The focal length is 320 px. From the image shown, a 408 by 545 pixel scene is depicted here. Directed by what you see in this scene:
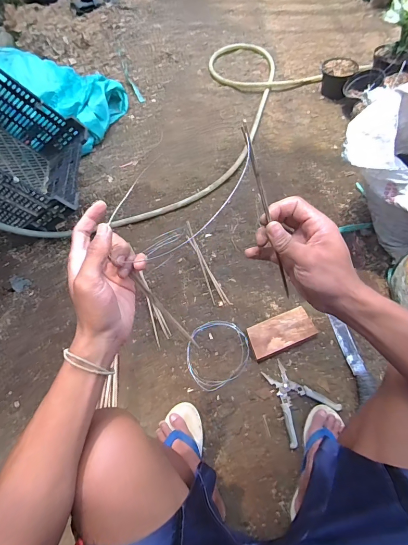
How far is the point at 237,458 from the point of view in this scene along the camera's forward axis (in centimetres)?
75.8

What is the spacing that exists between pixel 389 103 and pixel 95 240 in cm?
75.9

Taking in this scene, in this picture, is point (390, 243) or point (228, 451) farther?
point (390, 243)

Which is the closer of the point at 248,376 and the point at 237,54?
the point at 248,376

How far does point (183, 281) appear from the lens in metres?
0.992

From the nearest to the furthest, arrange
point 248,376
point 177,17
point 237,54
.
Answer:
point 248,376
point 237,54
point 177,17

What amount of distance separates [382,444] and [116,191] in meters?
1.100

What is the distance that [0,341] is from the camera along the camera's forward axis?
3.013ft

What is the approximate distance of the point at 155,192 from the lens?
118.8cm

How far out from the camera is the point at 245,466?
2.467 feet

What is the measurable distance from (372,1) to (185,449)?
2343 millimetres

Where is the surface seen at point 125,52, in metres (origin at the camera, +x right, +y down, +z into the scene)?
(-0.393, -1.093, 1.613)

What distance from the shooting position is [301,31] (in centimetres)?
166.9

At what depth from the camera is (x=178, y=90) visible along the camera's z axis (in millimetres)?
1484

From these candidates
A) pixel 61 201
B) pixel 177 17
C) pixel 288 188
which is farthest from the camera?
pixel 177 17

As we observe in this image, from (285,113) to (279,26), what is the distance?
0.739m

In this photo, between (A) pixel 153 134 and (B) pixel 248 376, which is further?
(A) pixel 153 134

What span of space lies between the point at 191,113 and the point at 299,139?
474 millimetres

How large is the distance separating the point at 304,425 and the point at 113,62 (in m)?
1.757

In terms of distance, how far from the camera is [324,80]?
1.353 meters

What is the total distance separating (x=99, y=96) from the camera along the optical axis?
1.302 metres

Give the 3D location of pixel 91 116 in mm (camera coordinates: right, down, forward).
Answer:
(-443, -613, 1274)

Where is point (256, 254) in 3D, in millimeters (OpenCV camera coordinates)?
(65, -23, 403)
